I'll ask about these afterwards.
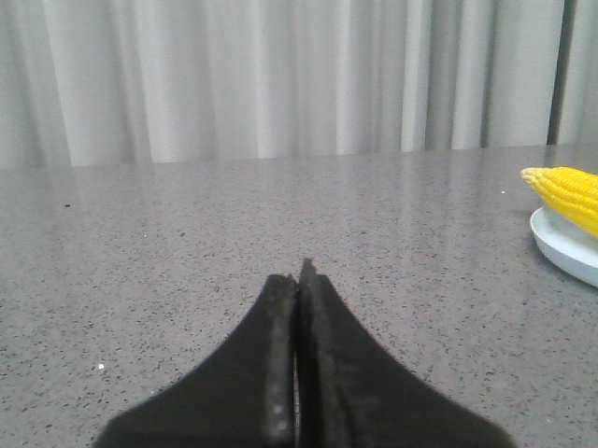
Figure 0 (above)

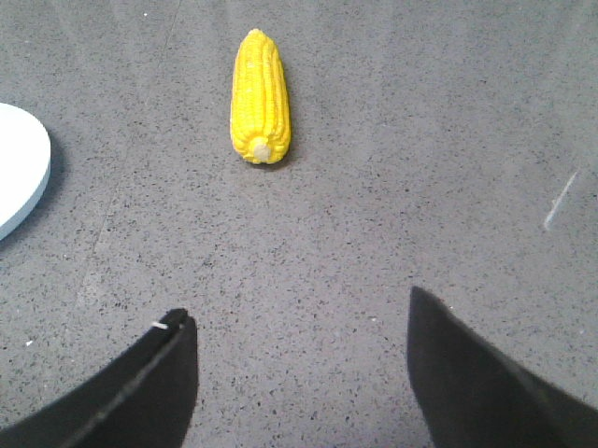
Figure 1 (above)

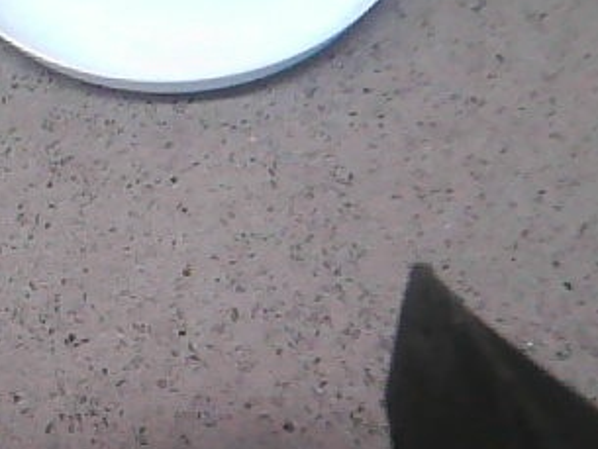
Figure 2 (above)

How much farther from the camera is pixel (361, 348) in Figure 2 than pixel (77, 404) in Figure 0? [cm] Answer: 5.4 centimetres.
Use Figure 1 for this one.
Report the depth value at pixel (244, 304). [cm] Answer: Approx. 31.1 centimetres.
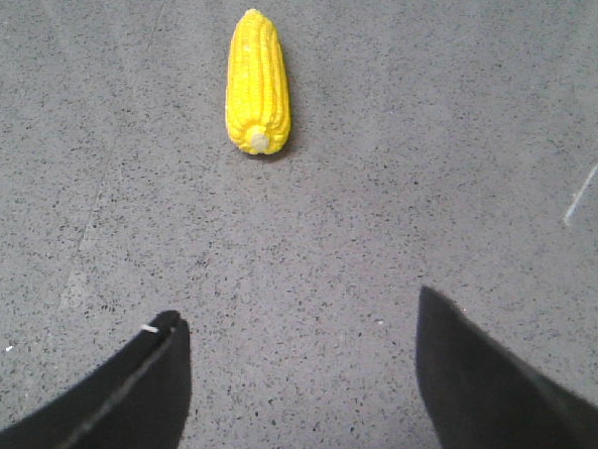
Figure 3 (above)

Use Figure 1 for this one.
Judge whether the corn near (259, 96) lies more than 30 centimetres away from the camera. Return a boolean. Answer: True
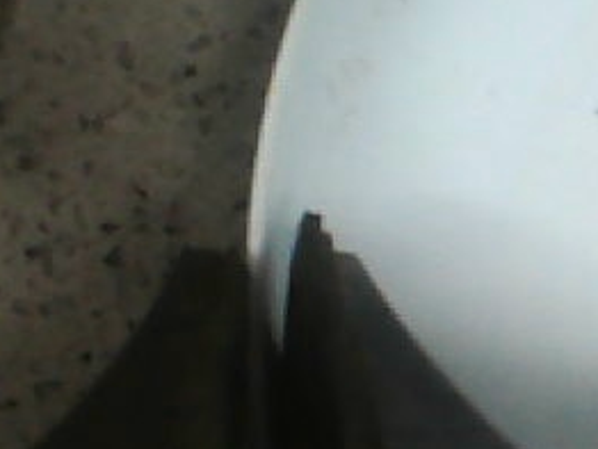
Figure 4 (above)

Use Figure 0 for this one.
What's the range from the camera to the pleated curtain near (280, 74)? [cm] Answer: Approx. 71.8 centimetres.
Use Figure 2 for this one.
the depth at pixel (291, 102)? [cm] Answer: Approx. 33.1 centimetres.
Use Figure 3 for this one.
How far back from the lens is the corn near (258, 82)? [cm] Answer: Approx. 37.5 centimetres.
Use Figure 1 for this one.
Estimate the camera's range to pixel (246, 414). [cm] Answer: Approx. 26.8 centimetres.
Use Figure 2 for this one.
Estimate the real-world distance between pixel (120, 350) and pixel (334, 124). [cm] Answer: Approx. 10.5 centimetres.
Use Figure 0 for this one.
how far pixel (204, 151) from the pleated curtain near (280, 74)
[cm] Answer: Approx. 17.7 centimetres.
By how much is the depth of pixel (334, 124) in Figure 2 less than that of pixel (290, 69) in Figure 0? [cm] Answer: 39.4 centimetres.
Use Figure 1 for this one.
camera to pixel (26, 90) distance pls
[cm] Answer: Approx. 45.7 centimetres.
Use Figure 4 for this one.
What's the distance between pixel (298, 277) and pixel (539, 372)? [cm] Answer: Approx. 4.1 centimetres.
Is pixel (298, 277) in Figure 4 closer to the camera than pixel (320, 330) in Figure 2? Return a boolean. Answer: True
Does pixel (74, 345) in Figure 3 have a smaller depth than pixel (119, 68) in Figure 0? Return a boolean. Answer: True
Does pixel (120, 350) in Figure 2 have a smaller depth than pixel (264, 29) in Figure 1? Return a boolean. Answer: True
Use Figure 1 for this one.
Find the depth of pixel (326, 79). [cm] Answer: Approx. 47.2 centimetres.
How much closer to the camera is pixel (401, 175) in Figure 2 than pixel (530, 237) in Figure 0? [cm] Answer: 9.2 centimetres.
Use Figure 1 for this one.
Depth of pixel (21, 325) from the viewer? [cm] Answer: Approx. 30.2 centimetres.
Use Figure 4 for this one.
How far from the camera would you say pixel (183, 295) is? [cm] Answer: Approx. 11.1 centimetres.
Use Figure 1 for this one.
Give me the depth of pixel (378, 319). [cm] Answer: Approx. 30.5 centimetres.
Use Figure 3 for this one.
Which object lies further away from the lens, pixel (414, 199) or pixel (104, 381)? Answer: Pixel (414, 199).
